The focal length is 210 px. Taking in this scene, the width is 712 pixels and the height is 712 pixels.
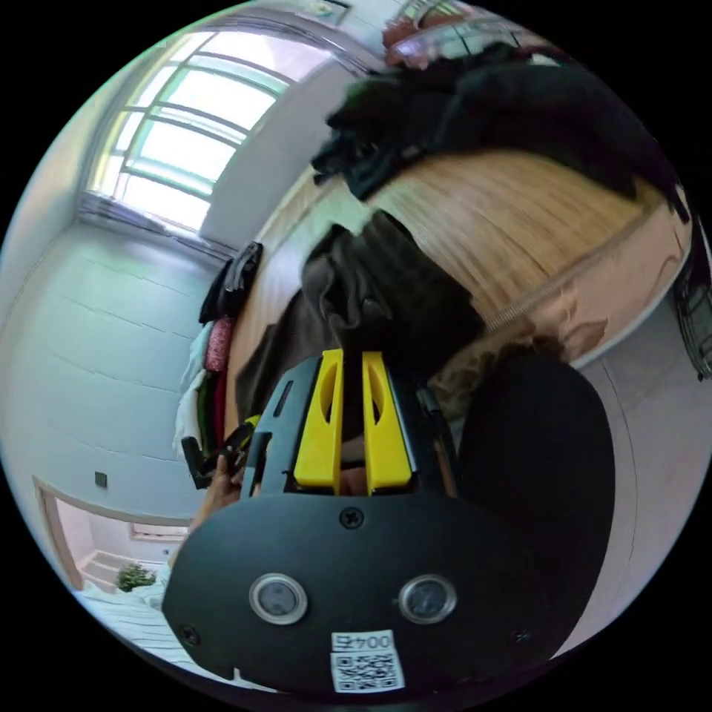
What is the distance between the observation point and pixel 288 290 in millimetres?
628

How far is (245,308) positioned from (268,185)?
1930mm

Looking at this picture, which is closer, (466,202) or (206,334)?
(466,202)

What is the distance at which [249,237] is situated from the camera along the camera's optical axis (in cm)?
224.3

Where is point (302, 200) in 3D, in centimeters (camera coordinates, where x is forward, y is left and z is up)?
(92.0, 31.2, 90.0)

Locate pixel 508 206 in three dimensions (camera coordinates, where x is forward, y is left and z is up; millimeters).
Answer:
(190, -207, 215)

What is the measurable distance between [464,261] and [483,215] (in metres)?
0.09

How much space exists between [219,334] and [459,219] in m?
1.30

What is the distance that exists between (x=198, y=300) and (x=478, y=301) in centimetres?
295.9

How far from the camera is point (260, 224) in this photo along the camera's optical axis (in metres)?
2.13

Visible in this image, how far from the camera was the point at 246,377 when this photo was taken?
1.798 ft

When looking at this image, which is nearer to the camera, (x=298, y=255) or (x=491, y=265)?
(x=491, y=265)

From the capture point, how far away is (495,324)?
19.5cm

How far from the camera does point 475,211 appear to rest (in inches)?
9.00

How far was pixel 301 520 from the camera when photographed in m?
0.04

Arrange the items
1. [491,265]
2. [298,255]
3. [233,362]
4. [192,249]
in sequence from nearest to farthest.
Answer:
1. [491,265]
2. [298,255]
3. [233,362]
4. [192,249]

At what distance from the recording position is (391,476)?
0.06m

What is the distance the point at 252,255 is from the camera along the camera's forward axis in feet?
3.50

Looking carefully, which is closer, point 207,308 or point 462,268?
point 462,268

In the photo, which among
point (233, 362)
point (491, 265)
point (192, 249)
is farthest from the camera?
point (192, 249)

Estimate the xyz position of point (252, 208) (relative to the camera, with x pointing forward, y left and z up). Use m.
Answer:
(1.934, 1.300, 1.892)

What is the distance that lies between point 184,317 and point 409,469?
9.212 feet

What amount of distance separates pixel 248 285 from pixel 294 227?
43.4 centimetres
